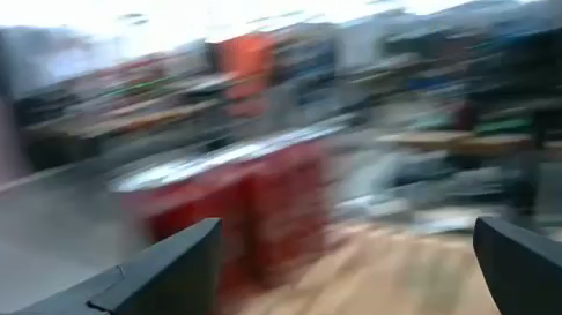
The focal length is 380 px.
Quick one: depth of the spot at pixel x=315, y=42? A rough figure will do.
398 centimetres
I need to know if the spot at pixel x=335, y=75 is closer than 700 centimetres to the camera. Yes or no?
Yes
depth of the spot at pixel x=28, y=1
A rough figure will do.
375 centimetres
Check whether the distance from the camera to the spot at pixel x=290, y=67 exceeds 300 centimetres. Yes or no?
Yes
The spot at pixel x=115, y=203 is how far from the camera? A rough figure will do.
347 centimetres
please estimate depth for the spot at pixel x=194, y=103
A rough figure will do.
410 centimetres
